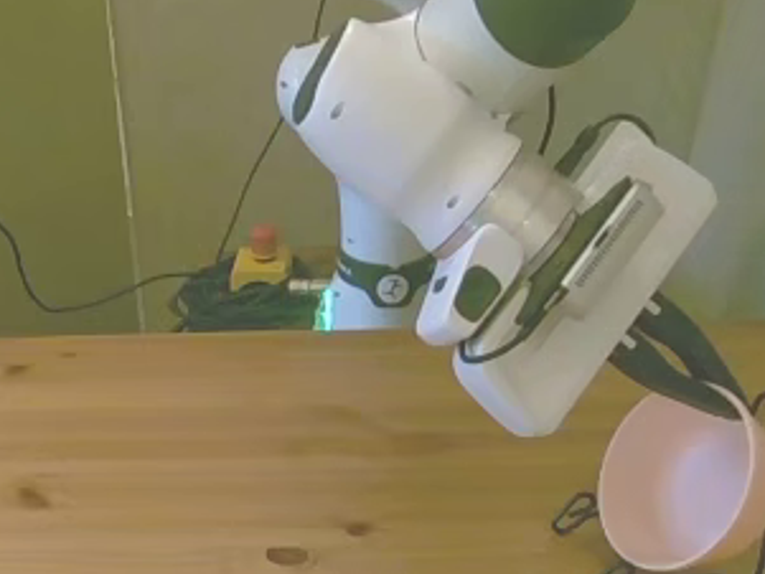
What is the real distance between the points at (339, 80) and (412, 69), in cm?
4.5
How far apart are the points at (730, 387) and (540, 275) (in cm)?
14.5
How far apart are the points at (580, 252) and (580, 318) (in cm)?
4.1
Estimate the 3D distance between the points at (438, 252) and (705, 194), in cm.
17.2
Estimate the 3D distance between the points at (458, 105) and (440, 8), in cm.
6.3
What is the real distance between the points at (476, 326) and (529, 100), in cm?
15.2
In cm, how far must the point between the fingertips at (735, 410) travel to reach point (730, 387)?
2.1
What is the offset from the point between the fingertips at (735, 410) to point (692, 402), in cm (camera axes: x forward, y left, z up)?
-0.2, 2.9, 0.5
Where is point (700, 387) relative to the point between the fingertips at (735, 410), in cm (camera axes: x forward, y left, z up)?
-1.4, 2.9, 1.4
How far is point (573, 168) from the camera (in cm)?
63.1
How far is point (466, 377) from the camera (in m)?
0.617
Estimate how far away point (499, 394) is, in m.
0.604
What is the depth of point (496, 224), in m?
0.588
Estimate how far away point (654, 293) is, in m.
0.627
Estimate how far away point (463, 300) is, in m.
0.593
